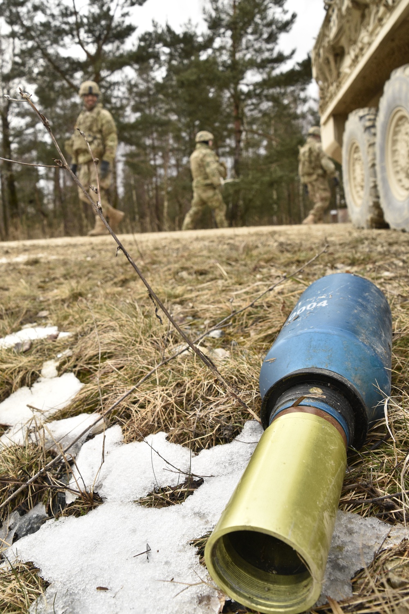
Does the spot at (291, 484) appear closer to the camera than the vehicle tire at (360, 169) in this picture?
Yes.
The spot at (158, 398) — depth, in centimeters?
Approximately 180.8 cm.
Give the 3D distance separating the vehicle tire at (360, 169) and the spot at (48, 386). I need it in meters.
Approximately 3.796 m.
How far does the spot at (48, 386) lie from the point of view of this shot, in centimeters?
Approximately 201.4 cm.
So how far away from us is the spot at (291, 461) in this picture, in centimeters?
Approximately 131.0 cm.
